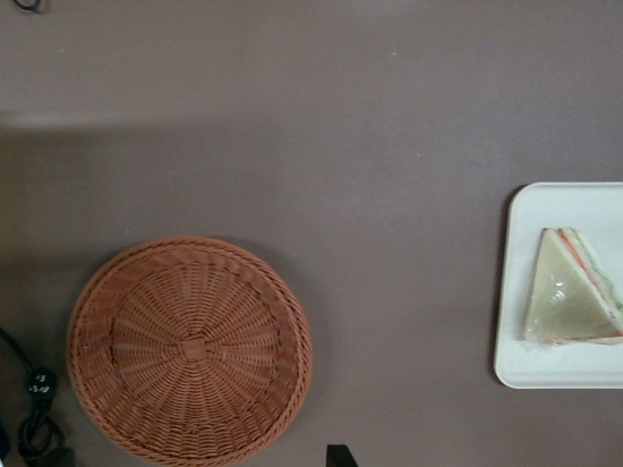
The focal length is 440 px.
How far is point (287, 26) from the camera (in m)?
0.516
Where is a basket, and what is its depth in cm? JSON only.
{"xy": [190, 353], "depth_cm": 56.3}
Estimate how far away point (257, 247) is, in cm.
55.6
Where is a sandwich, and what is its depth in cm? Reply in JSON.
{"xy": [572, 289], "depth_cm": 55.4}
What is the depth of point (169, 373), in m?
0.566
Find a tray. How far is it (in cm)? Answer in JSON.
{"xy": [515, 363], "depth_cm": 57.2}
